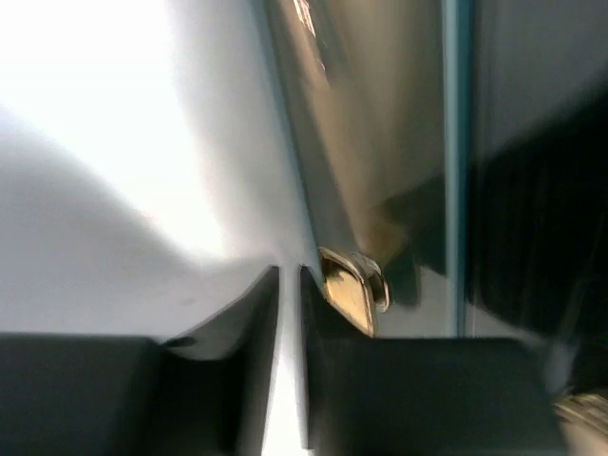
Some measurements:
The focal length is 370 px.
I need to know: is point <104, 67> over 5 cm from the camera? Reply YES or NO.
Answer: YES
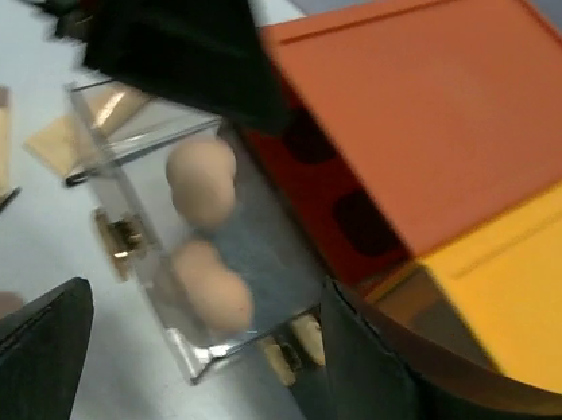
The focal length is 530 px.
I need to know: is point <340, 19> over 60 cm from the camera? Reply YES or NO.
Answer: NO
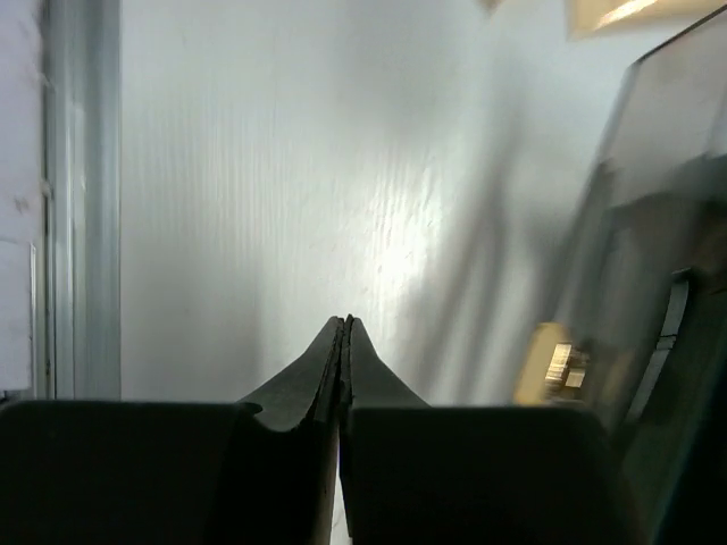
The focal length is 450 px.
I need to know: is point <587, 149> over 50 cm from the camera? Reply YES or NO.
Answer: NO
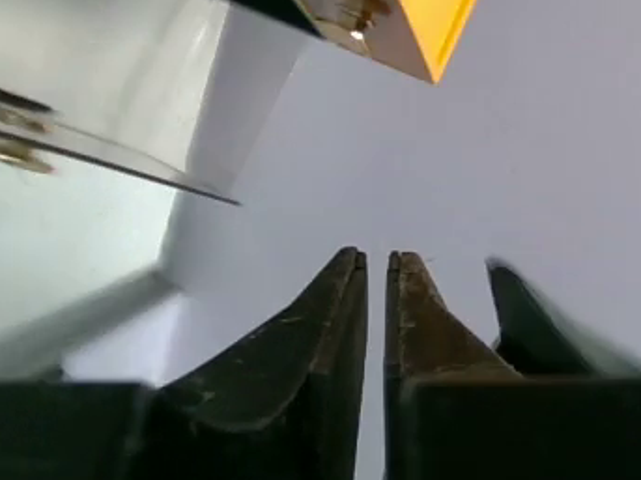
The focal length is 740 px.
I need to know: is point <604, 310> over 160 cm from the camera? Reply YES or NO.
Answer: NO
